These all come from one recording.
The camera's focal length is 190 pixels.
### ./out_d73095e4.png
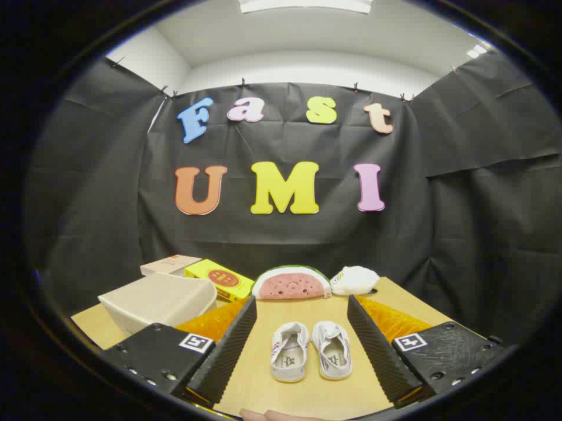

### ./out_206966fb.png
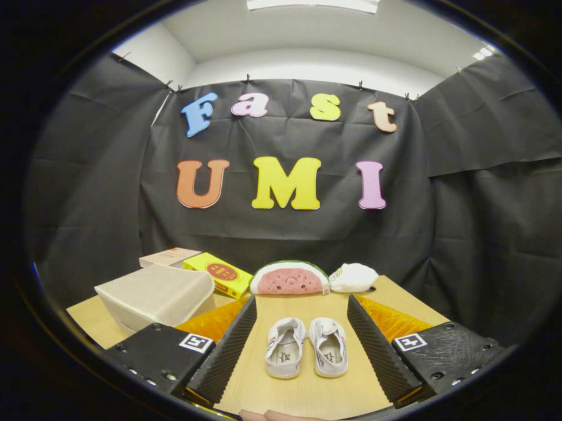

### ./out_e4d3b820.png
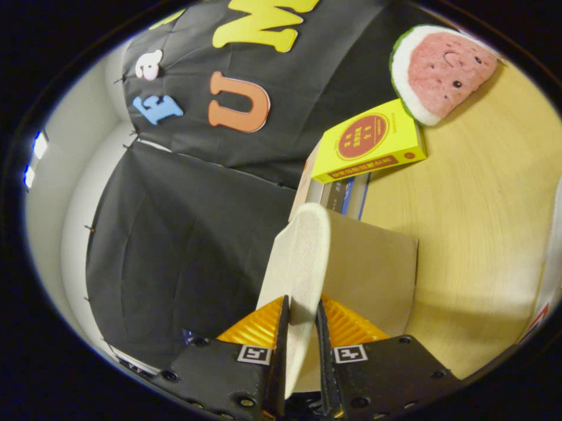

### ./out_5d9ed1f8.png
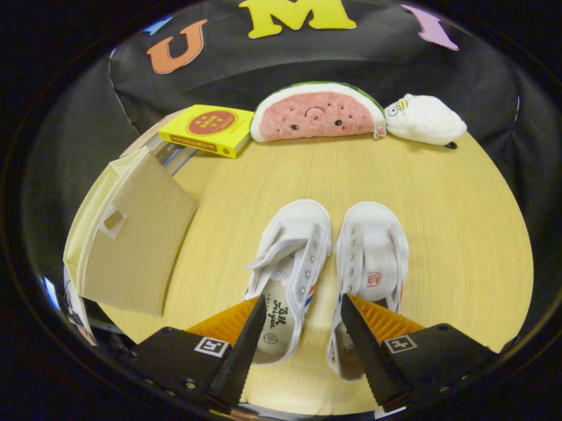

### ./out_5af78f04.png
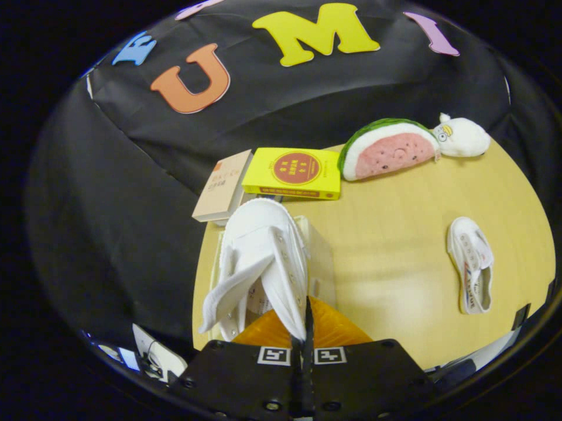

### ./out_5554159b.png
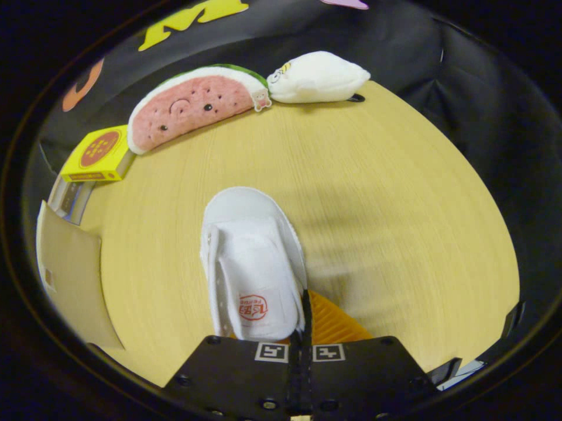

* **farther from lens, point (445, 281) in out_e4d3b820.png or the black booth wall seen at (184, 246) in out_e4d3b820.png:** the black booth wall seen at (184, 246) in out_e4d3b820.png
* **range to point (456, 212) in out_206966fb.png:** 682 mm
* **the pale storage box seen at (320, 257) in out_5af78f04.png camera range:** 321 mm
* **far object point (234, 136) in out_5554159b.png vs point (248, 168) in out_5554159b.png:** point (234, 136) in out_5554159b.png
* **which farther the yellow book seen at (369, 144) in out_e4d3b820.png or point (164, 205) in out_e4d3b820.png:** point (164, 205) in out_e4d3b820.png
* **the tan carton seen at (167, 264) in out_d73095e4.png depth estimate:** 678 mm
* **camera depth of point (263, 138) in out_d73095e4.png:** 1008 mm
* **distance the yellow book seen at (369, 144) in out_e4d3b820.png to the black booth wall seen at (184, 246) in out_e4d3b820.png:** 1081 mm
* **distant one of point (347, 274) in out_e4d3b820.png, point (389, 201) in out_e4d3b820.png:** point (389, 201) in out_e4d3b820.png
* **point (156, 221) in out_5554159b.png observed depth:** 221 mm
